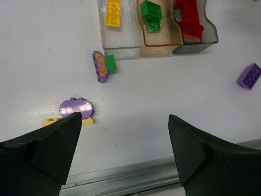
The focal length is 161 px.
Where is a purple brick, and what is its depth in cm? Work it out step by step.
Pixel: (249, 76)
Edge pixels: (242, 86), (257, 65)
Size in pixels = sqrt((257 - 242)^2 + (86 - 65)^2) = 26 px
Physical size: about 6.4 cm
Distance = focal length * physical size / size in pixels = 161 * 6.4 / 26 = 39.6 cm
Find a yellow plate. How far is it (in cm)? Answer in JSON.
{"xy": [87, 121], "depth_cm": 31.4}
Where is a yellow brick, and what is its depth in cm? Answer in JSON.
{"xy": [113, 12], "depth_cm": 34.7}
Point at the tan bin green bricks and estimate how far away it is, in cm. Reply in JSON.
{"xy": [151, 9], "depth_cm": 34.9}
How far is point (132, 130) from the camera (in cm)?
35.3
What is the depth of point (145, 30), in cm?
37.8
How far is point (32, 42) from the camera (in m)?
0.340
